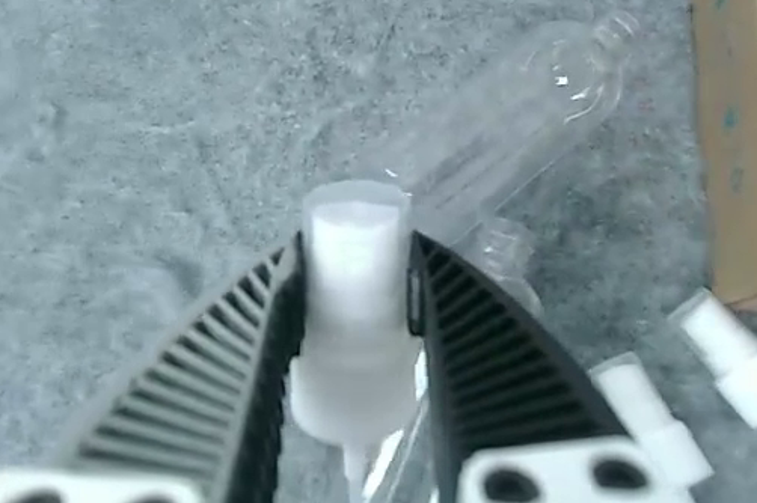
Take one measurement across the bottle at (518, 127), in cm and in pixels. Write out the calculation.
Real span: about 4.8 cm
Endpoints: (475, 77), (549, 164)
Apparent span = sqrt((549 - 475)^2 + (164 - 77)^2) = 114 px
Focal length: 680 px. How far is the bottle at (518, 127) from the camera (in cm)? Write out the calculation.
Depth = focal length * real span / apparent span = 680 * 4.8 / 114 = 28.6 cm
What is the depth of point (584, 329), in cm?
25.1
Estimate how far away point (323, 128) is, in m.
0.286
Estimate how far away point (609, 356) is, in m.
0.248
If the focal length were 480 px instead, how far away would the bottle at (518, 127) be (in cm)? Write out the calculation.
Depth = focal length * real span / apparent span = 480 * 4.8 / 114 = 20.2 cm
